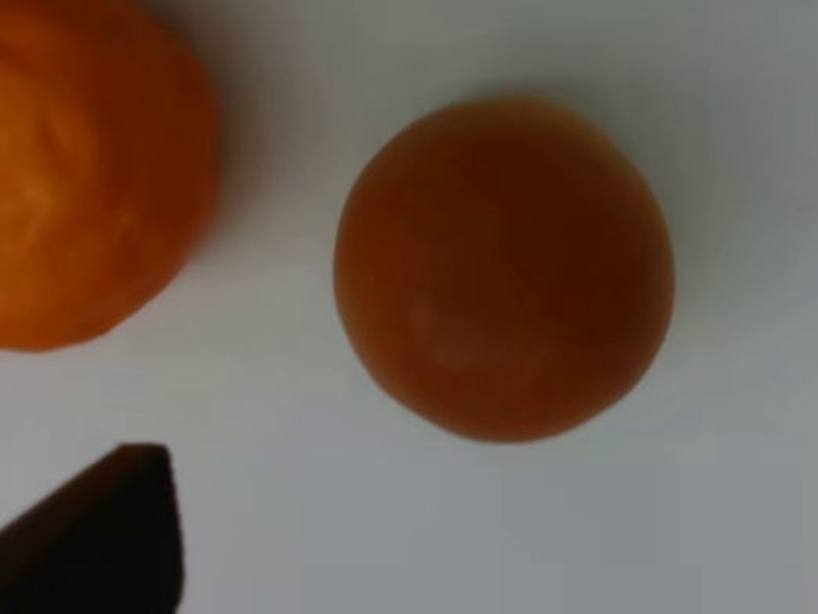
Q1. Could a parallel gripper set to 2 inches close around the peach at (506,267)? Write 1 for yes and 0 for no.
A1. 0

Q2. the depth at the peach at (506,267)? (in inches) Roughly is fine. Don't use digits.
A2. six inches

